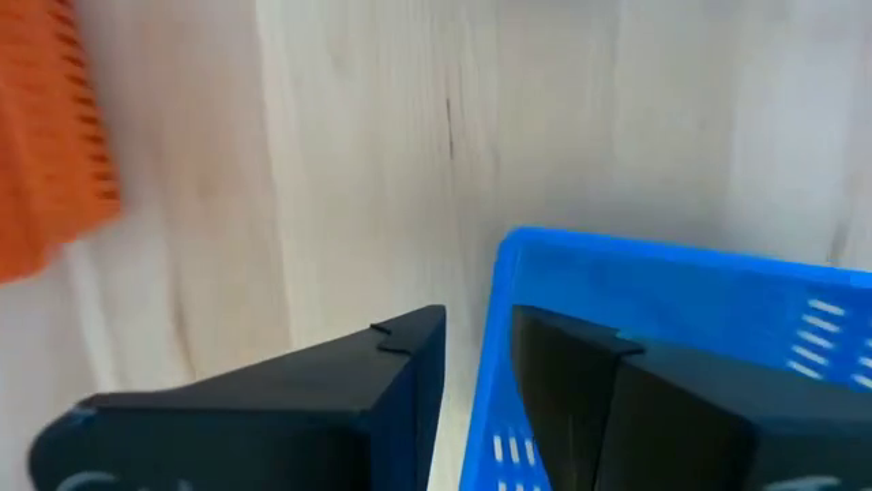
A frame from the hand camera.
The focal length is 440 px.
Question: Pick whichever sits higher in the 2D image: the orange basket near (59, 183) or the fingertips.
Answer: the orange basket near (59, 183)

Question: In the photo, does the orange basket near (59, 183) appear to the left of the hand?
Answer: yep

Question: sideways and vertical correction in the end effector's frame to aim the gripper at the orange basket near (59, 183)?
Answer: left: 0.134 m, up: 0.027 m

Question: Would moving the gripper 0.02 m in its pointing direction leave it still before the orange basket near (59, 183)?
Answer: yep

